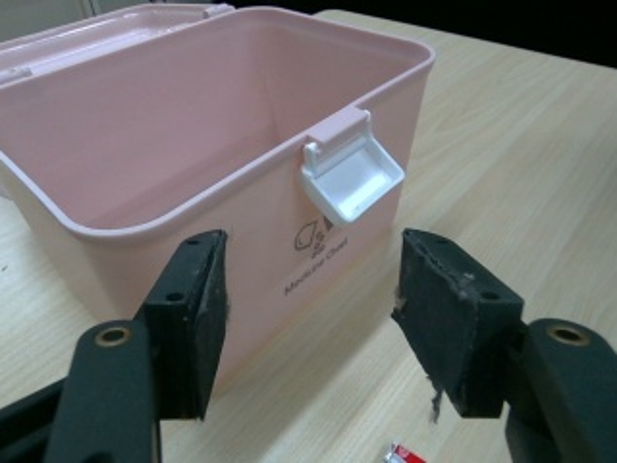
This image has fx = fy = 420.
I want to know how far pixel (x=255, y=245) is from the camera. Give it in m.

about 0.18 m

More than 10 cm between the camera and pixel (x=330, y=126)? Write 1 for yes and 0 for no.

1

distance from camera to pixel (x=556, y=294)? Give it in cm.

about 28 cm

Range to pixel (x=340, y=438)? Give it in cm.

about 21 cm

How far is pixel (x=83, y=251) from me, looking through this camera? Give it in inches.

about 6 in

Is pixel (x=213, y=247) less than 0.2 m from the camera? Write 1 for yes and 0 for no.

1

